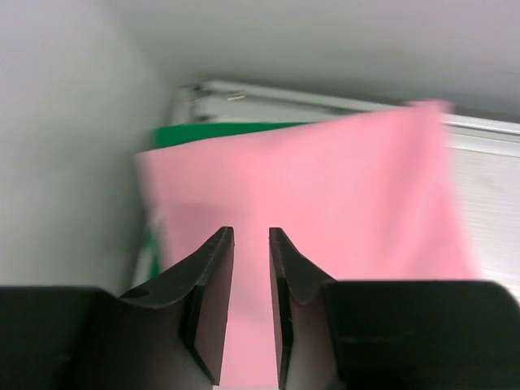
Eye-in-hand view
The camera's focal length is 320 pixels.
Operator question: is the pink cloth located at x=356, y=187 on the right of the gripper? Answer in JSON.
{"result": true}
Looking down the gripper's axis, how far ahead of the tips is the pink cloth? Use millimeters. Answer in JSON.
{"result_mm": 69}
